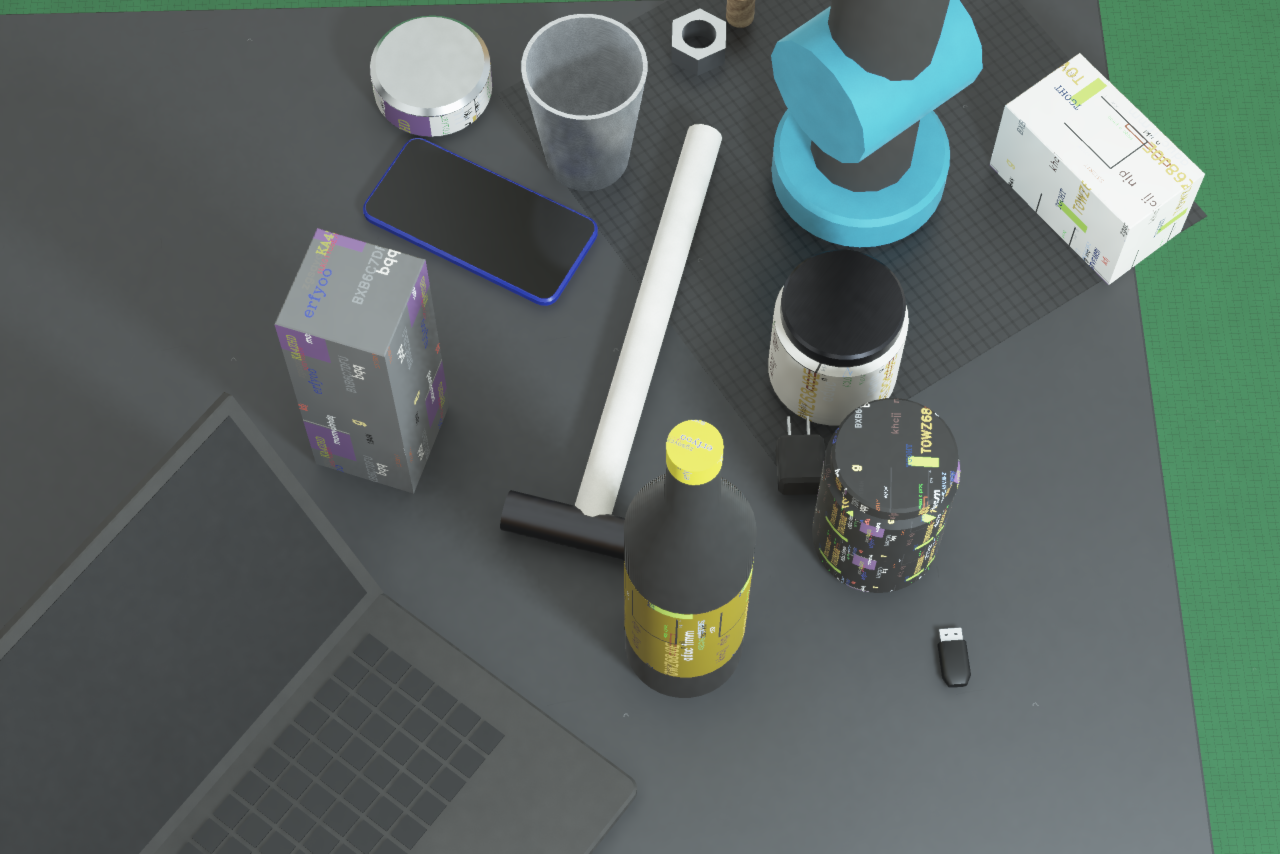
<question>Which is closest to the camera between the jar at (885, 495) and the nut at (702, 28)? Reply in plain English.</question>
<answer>The jar is closest.</answer>
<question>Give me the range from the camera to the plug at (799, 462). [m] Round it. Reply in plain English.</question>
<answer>It's 1.5 meters away.</answer>
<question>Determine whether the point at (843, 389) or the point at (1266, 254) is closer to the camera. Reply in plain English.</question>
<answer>That's the point at (843, 389).</answer>
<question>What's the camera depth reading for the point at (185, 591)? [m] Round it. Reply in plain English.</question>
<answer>Around 1.4 meters.</answer>
